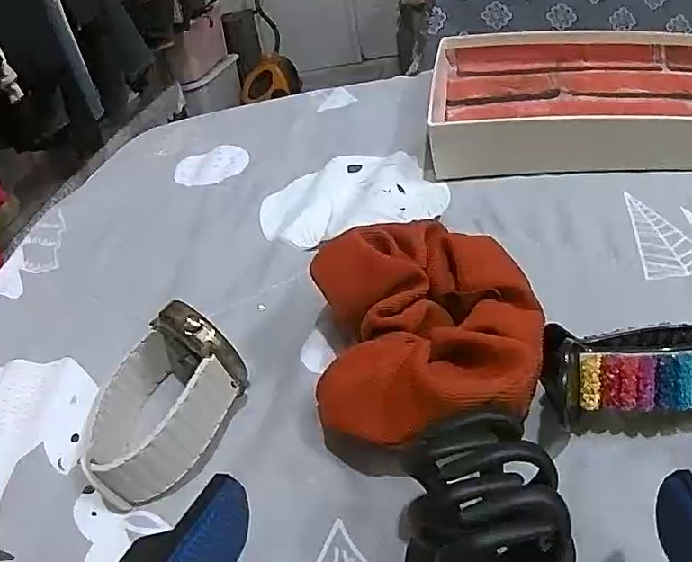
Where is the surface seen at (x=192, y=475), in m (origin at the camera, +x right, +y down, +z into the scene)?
(-0.057, 0.067, 0.185)

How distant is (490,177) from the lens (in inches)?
12.29

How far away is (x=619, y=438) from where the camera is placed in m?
0.156

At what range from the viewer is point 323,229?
297 millimetres

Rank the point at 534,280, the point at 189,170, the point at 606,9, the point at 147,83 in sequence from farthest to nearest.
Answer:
the point at 147,83 → the point at 606,9 → the point at 189,170 → the point at 534,280

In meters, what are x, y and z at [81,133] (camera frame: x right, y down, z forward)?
(-0.835, -0.463, 1.553)

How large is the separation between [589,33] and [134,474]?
0.504 metres

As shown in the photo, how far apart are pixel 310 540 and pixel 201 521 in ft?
0.225

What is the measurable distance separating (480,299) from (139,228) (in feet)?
0.812

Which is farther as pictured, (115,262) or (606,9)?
(606,9)

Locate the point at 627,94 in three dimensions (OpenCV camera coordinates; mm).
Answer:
(217, -155, 386)

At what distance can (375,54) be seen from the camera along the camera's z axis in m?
3.416

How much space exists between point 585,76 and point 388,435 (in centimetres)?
41.0

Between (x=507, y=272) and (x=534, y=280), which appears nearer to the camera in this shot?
(x=507, y=272)

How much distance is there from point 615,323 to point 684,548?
0.128 metres

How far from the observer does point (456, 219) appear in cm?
28.1

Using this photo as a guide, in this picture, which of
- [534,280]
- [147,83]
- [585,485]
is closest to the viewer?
[585,485]

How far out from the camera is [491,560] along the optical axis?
10.6cm

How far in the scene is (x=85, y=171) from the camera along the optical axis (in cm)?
173.9

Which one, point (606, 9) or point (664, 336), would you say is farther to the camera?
point (606, 9)

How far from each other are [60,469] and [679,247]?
0.290 meters

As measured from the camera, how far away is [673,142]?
0.886ft

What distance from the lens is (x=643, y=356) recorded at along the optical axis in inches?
5.78
